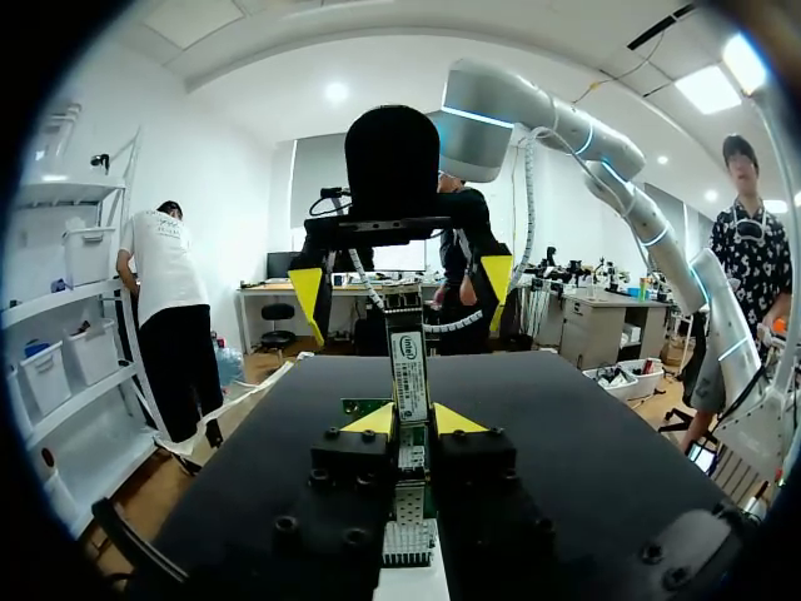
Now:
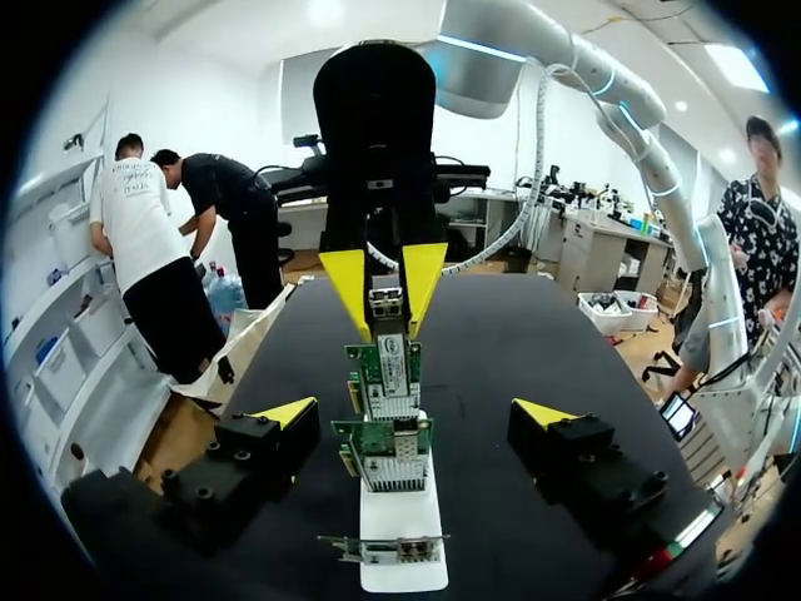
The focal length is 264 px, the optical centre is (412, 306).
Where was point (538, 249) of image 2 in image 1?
[539, 334]
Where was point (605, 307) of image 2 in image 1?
[610, 380]
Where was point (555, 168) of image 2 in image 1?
[551, 249]
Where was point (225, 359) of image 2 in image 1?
[215, 423]
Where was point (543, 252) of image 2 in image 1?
[544, 336]
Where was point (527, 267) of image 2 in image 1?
[529, 351]
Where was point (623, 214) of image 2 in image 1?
[620, 285]
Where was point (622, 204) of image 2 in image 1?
[618, 275]
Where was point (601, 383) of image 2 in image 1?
[617, 442]
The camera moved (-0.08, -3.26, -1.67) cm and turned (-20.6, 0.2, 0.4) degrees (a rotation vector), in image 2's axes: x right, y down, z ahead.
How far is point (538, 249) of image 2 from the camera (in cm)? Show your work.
Same point in image 1: (539, 334)
Lens distortion: too large to triangulate
Depth ≈ 229.8 cm
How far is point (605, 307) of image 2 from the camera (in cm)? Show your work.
Same point in image 1: (610, 380)
Lens distortion: too large to triangulate
Depth ≈ 157.0 cm
